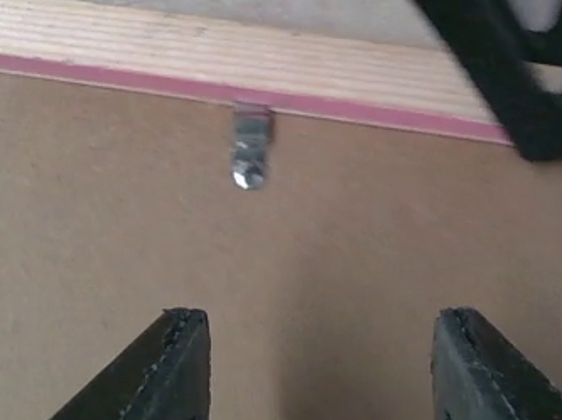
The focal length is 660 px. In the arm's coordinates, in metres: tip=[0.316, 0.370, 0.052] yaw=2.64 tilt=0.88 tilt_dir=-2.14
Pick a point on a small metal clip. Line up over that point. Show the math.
Small metal clip: at (252, 120)
Spot straight below the gripper: (306, 366)
Error right in the picture ≈ -0.014 m
Error up in the picture ≈ 0.052 m
Picture right, in the arm's axes = (cos(yaw), sin(yaw)) = (cos(2.64), sin(2.64)) = (-0.877, 0.481)
Picture up, in the arm's axes = (-sin(yaw), cos(yaw)) = (-0.481, -0.877)
Move = error right × picture right + error up × picture up = -0.014 × (-0.877, 0.481) + 0.052 × (-0.481, -0.877) = (-0.013, -0.052) m
Target = tip + move = (0.316, 0.370) + (-0.013, -0.052) = (0.303, 0.318) m
Length of the move = √((-0.013)² + (-0.052)²) = 0.054 m
Lined up before the move (within 0.02 m)? 0.054 ≥ 0.02, so no
